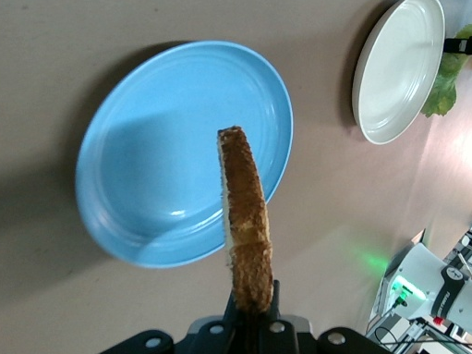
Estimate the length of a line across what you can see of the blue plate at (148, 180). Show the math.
Physical size ≈ 19.5 cm
Edges: (96, 239), (271, 64)
Size in the image = √((271 − 96)² + (239 − 64)²) = 247 px
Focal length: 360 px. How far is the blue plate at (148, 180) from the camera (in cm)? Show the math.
Distance = focal length × physical size / size in the image = 360 × 19.5 / 247 = 28.4 cm
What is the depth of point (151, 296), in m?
0.351
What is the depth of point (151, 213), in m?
0.303
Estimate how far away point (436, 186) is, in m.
0.879
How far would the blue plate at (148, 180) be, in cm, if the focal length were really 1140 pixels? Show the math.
Distance = focal length × physical size / size in the image = 1140 × 19.5 / 247 = 90.0 cm
